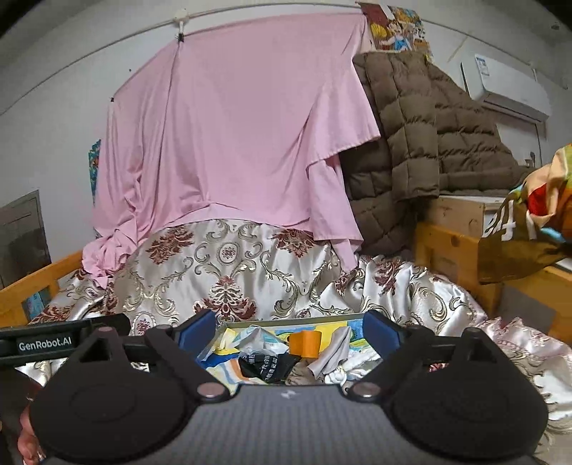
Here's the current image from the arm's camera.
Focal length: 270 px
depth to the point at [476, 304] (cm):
39.6
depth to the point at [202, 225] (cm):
79.1
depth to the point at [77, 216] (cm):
110.2
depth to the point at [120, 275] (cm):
68.7
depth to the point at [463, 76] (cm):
105.7
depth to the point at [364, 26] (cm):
92.7
